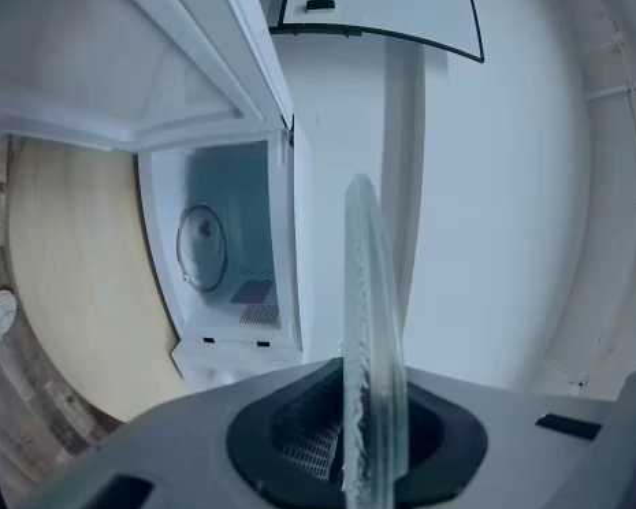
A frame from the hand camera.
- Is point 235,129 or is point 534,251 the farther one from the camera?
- Point 534,251.
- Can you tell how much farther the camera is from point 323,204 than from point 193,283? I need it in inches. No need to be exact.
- 25 inches.
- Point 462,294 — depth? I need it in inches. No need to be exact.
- 38 inches.
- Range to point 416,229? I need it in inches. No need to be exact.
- 35 inches.
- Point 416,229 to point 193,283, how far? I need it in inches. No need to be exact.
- 35 inches.
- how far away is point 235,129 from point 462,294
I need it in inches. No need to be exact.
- 48 inches.
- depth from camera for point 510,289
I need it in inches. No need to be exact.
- 37 inches.
